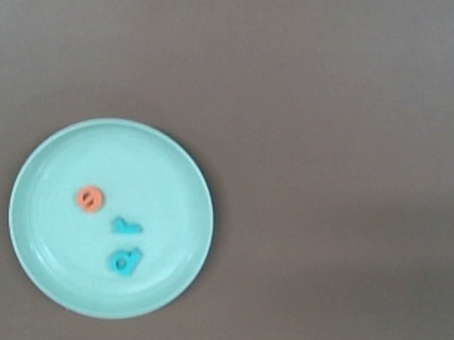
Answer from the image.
Tell me how far into the scene the plate @ (x=110, y=206) sits, measured from the camera. (in inches) Depth: 22.2 inches.
need width of the plate @ (x=110, y=206)
(in inches) That'd be about 7.8 inches.
